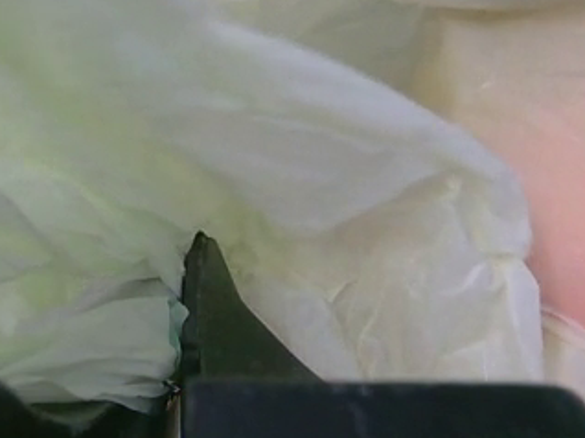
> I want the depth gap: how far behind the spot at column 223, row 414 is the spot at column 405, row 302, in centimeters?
The spot at column 405, row 302 sits 13.6 cm further back.
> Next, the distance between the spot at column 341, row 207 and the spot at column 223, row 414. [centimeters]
About 12.4 cm, straight-line.
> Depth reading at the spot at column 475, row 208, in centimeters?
Roughly 16.6 cm.
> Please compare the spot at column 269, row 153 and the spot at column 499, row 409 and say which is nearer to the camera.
The spot at column 499, row 409, it seems.
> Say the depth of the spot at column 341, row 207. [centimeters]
The spot at column 341, row 207 sits about 15.7 cm away.
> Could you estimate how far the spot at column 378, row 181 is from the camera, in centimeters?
About 15.7 cm from the camera.
